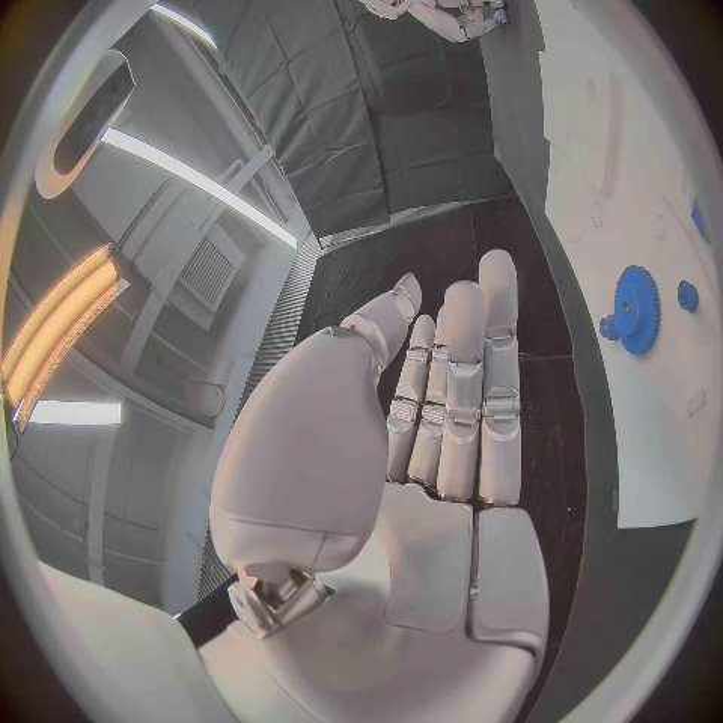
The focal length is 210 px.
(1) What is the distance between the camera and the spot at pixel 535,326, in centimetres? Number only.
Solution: 63
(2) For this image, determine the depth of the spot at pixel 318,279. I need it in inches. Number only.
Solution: 54
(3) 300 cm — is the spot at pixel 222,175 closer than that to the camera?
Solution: yes
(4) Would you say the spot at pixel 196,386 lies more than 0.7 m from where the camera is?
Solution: yes
